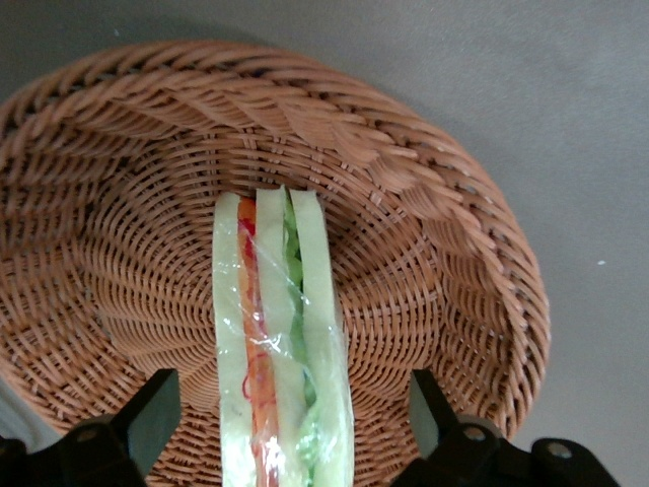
distance camera the sandwich at x=275, y=335
Tell me briefly. -> Approximately 0.158 meters.
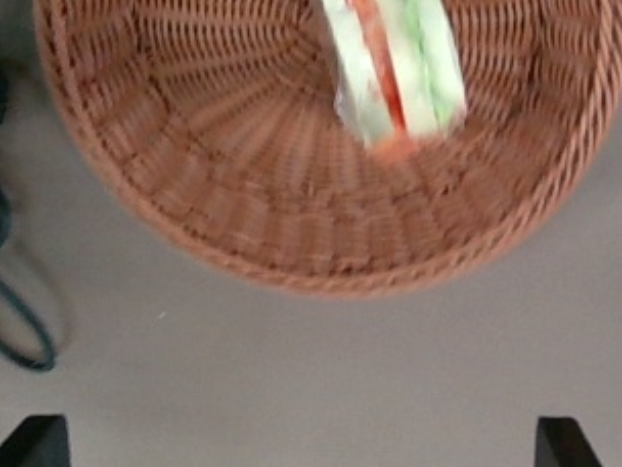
distance camera point x=418, y=334
Tell me briefly. -> Approximately 0.536 meters.
